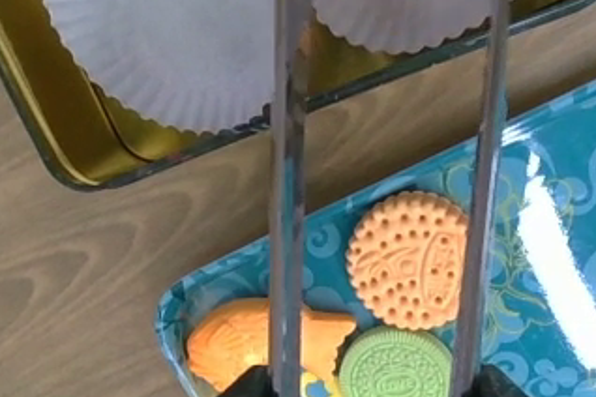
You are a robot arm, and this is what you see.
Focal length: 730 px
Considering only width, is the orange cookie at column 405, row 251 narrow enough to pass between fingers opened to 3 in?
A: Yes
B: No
A
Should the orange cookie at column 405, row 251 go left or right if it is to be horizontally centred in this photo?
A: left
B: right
A
